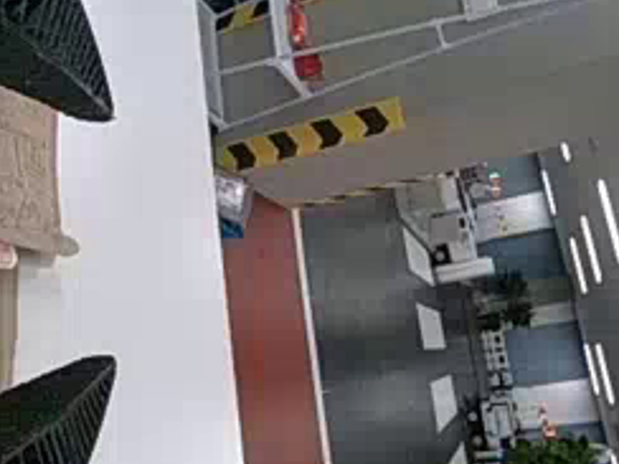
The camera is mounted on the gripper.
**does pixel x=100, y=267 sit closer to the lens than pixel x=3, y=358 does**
no

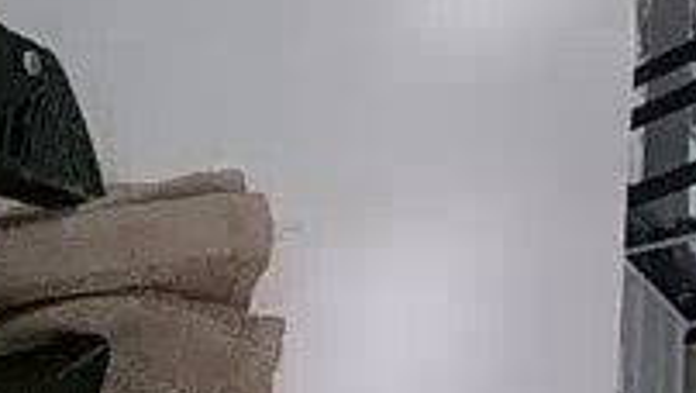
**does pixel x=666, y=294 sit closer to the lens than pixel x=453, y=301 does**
no

